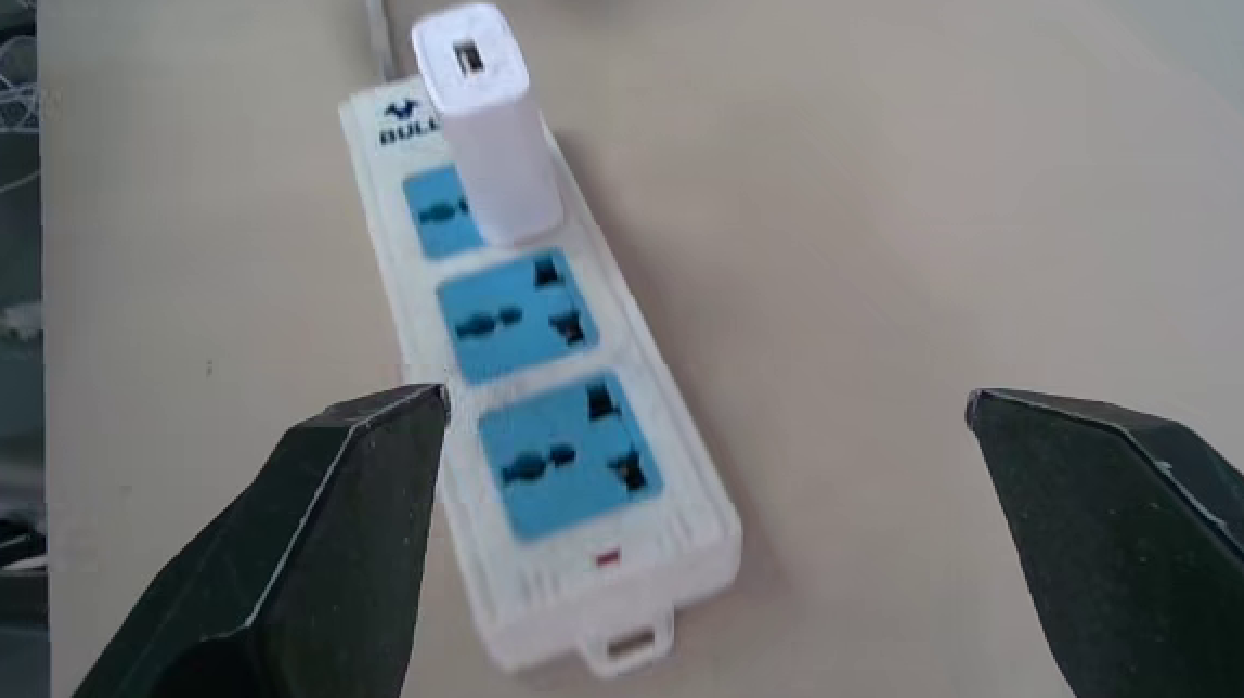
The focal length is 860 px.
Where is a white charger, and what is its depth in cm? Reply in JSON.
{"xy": [471, 59], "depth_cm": 19.7}
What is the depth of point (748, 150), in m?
0.29
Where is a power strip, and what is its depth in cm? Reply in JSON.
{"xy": [592, 514], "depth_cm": 17.7}
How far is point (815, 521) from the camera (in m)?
0.21
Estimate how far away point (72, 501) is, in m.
0.22
